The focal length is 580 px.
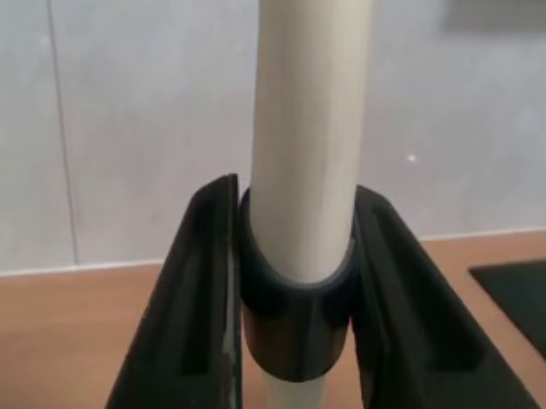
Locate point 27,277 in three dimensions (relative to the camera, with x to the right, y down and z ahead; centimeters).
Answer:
(-29.1, 8.6, 66.7)

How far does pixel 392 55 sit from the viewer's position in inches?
27.04

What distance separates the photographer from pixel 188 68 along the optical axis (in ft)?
2.082

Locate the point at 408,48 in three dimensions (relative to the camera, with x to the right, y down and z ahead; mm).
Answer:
(158, -182, 686)

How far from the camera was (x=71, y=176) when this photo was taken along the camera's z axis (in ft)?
2.168

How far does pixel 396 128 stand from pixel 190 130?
26.5 cm

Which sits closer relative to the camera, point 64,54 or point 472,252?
point 64,54

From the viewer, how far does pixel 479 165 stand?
2.711ft

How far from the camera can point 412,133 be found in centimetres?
76.0

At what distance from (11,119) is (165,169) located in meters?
0.180

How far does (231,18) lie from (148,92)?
12.1 cm

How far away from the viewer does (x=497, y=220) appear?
34.87 inches

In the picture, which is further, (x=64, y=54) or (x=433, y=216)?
(x=433, y=216)

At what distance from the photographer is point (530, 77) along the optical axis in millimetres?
741

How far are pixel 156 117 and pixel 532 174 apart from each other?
0.551 metres

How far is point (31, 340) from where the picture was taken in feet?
1.914

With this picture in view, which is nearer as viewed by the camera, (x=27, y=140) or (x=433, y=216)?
(x=27, y=140)

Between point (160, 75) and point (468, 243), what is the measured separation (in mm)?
513

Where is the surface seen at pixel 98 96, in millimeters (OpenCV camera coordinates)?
(-189, -117, 620)

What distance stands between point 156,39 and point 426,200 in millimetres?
436

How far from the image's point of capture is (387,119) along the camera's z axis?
73.6cm
